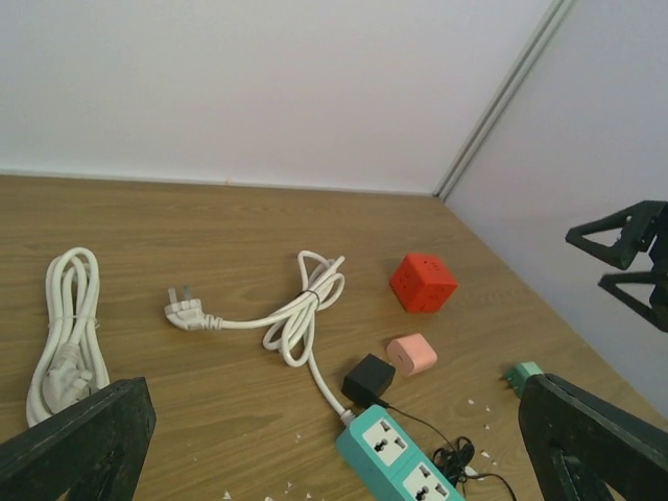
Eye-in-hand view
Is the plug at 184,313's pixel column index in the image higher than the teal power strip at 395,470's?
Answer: no
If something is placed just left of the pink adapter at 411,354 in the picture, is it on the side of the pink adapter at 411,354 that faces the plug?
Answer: yes
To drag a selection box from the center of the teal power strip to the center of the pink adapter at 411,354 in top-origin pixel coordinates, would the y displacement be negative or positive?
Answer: negative
